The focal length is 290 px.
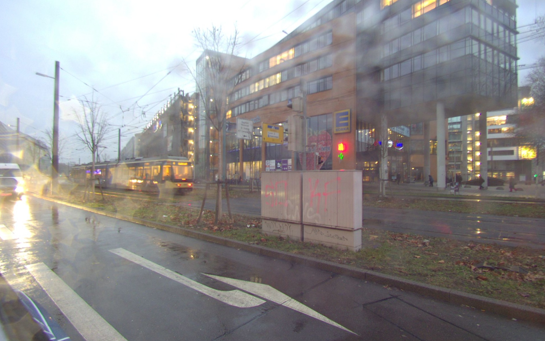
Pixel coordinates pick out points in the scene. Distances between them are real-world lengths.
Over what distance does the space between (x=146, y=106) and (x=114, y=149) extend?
102 ft

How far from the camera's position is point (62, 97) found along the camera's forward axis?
2162cm

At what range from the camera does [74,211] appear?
40.0 feet

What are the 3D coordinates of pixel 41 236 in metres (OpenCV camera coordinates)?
(-5.70, 1.58, 7.10)

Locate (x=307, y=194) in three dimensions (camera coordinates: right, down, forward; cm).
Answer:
(72, 48, 591)

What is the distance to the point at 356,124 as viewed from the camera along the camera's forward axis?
141 feet

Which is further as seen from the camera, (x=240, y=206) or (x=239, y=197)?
(x=239, y=197)

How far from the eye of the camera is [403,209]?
14.1 meters

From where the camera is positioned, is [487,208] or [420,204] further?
[420,204]

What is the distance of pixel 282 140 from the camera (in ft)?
115

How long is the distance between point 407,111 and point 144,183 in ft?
107

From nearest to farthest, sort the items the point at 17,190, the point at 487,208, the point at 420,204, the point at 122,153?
the point at 487,208 < the point at 420,204 < the point at 17,190 < the point at 122,153

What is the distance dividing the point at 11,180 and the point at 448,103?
4192cm

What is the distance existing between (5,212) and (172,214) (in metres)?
14.6

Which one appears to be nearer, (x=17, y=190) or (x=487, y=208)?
(x=487, y=208)

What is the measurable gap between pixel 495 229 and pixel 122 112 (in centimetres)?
2609

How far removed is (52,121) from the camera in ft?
78.7

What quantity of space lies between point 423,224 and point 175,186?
750 inches

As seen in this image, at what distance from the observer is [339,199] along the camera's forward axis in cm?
543

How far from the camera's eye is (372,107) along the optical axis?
1573 inches

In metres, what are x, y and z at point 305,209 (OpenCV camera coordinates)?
(0.68, 0.77, 5.93)

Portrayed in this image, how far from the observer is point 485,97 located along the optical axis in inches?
1242

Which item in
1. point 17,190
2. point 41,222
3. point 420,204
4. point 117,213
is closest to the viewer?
point 41,222
